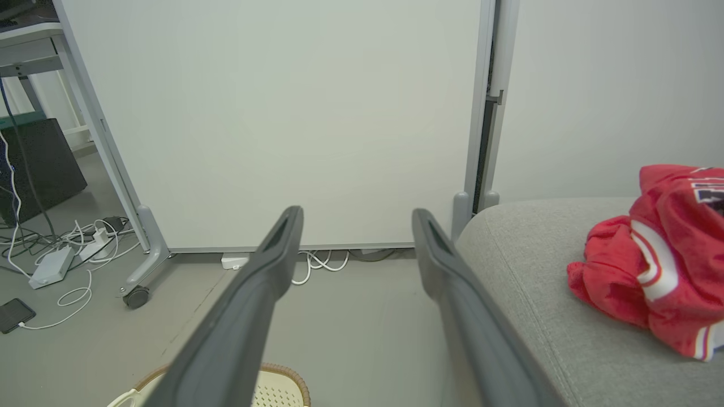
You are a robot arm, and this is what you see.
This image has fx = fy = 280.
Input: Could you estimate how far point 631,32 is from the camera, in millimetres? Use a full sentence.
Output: The depth of point 631,32 is 549 mm.
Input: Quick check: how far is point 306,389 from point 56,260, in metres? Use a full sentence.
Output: The distance from point 306,389 to point 56,260 is 1.211 m.
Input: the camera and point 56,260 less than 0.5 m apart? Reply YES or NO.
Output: NO
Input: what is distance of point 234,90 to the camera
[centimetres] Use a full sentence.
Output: Seen from the camera, point 234,90 lies at a depth of 66.8 cm.
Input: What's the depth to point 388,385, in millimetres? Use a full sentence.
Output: Seen from the camera, point 388,385 lies at a depth of 551 mm.
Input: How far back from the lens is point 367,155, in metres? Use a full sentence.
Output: Along the camera's viewing axis, point 367,155 is 0.723 m out.
